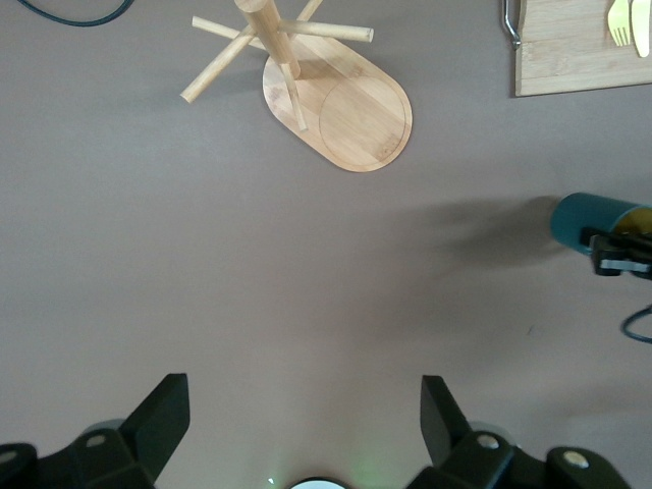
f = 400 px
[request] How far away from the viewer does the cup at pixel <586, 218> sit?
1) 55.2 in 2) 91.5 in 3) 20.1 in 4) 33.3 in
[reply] 3
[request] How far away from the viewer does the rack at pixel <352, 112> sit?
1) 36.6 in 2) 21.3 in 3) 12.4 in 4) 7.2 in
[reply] 2
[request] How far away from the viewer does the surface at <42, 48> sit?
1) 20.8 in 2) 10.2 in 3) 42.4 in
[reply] 1
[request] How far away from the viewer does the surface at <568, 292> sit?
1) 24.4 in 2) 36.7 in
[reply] 1
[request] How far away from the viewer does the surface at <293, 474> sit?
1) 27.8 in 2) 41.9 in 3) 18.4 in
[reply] 1
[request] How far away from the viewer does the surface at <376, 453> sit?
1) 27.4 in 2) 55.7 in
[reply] 1
